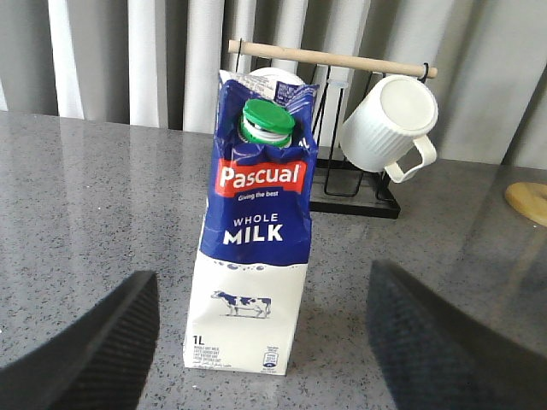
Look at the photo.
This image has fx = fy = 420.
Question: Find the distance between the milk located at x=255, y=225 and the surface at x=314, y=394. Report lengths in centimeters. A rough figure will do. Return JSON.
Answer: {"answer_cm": 15}

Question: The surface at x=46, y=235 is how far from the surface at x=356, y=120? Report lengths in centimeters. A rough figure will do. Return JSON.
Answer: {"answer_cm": 35}

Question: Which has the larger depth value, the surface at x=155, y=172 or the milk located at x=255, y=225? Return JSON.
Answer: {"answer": "surface at x=155, y=172"}

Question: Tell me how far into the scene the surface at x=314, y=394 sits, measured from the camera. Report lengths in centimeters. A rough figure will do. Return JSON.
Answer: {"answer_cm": 30}

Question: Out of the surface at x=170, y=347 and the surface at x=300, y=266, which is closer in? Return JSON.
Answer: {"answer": "surface at x=300, y=266"}

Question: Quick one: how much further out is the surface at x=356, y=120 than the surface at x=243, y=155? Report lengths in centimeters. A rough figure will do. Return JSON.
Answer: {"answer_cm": 26}

